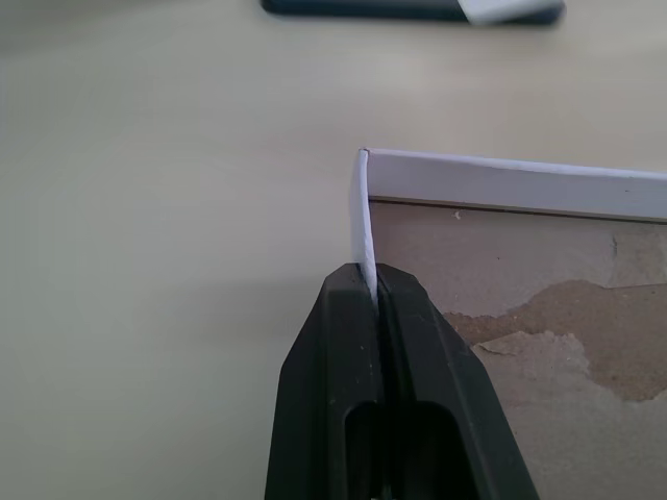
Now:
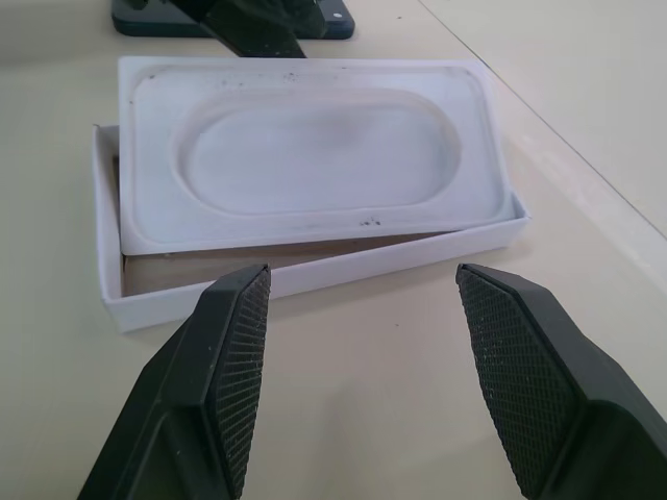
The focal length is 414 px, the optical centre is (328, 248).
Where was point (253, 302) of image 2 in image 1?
on the gripper
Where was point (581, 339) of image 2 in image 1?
on the gripper
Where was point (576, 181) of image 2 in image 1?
out of view
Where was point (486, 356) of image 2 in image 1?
on the gripper
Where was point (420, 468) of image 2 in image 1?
out of view
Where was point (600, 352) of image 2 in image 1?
on the gripper
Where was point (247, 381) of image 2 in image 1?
on the gripper
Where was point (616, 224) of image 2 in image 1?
out of view
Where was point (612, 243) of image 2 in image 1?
out of view
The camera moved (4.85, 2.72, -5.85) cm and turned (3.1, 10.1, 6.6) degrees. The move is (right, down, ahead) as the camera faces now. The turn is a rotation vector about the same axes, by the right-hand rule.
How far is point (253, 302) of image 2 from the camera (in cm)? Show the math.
Same point in image 1: it moves with the camera, so can't triangulate
Depth ≈ 8.4 cm
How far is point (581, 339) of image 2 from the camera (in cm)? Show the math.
Same point in image 1: it moves with the camera, so can't triangulate
Depth ≈ 6.5 cm
